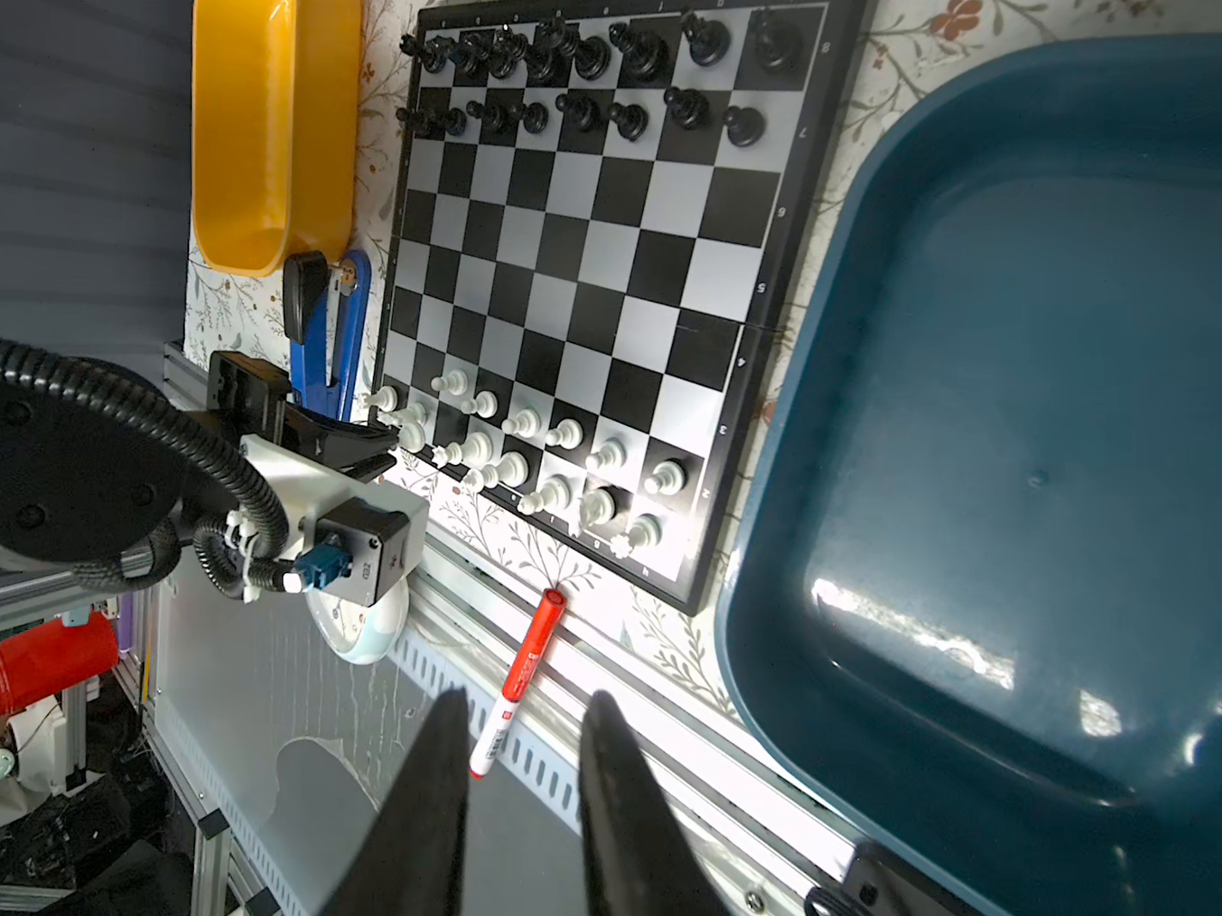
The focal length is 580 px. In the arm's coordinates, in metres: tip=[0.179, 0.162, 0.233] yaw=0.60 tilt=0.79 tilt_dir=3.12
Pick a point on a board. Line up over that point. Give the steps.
Board: pixel (592, 258)
Going straight down, the gripper lands at: (819, 494)
Gap right in the image ≈ -0.114 m
Gap up in the image ≈ 0.112 m
Image right, in the arm's axes = (cos(yaw), sin(yaw)) = (cos(0.60), sin(0.60)) = (0.825, 0.565)
Image up, in the arm's axes = (-sin(yaw), cos(yaw)) = (-0.565, 0.825)
Move = gap right × image right + gap up × image up = -0.114 × (0.825, 0.565) + 0.112 × (-0.565, 0.825) = (-0.157, 0.028) m
Goal = tip + move = (0.179, 0.162) + (-0.157, 0.028) = (0.022, 0.190) m
Distance to move = √((-0.157)² + 0.028²) = 0.159 m
Already lined up (within 0.02 m)? 0.159 ≥ 0.02, so no
